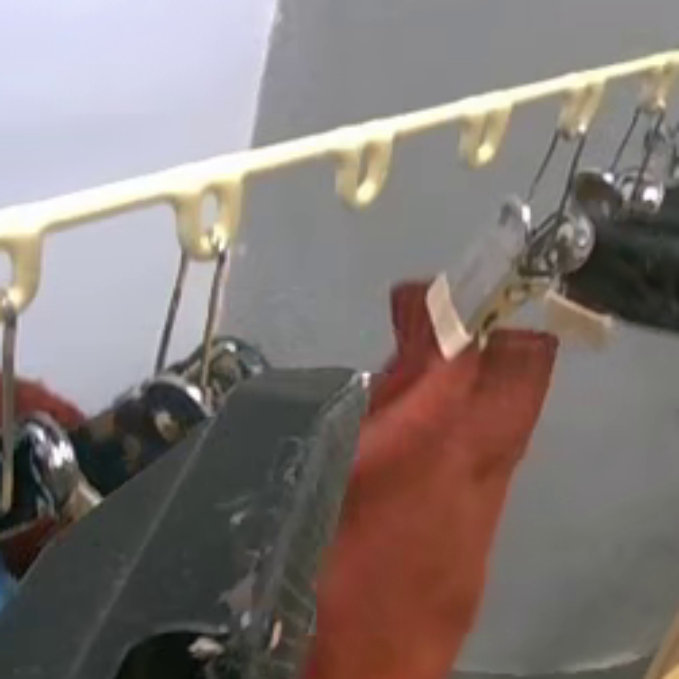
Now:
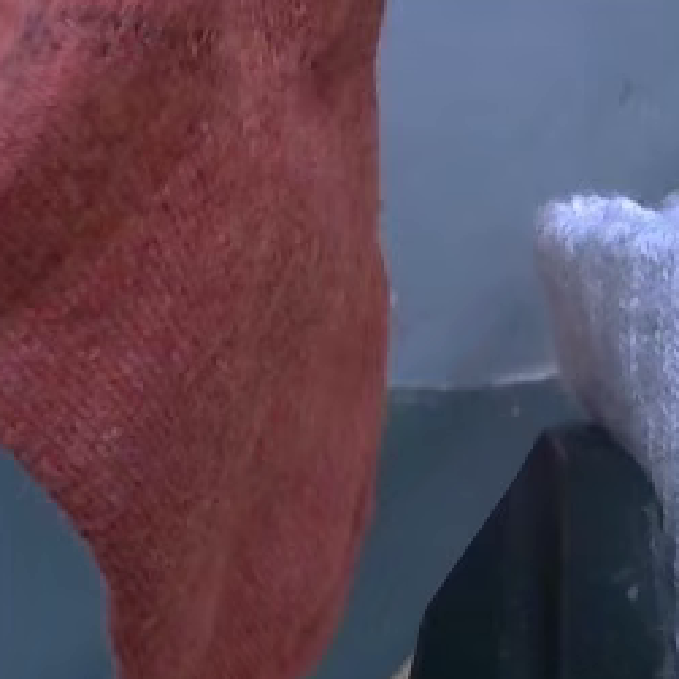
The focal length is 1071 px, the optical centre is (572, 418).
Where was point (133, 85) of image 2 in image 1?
moved
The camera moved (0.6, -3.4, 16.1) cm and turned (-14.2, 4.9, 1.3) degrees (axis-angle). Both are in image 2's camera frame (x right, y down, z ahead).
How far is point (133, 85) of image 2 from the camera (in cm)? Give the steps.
In image 1: it moved, so can't triangulate
Depth: about 6.5 cm
